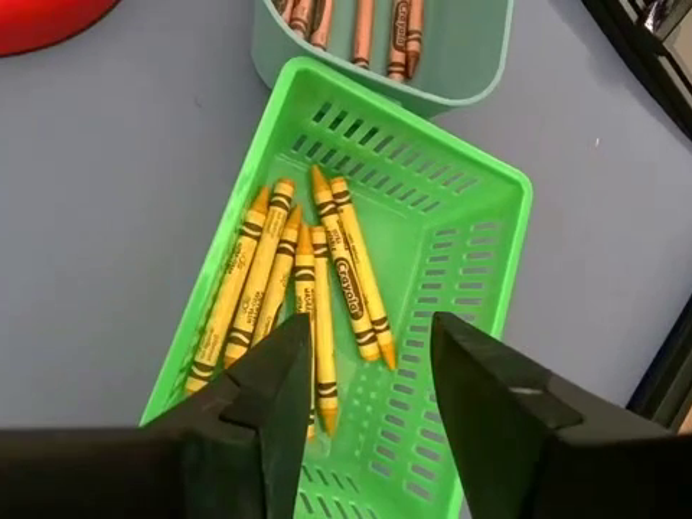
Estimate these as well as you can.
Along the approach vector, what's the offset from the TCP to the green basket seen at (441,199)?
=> 4.6 in
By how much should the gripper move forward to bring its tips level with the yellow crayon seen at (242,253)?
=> 3.4 in
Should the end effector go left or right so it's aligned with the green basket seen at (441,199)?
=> Right
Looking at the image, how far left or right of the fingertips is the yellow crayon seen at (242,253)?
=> Left by 1.8 in
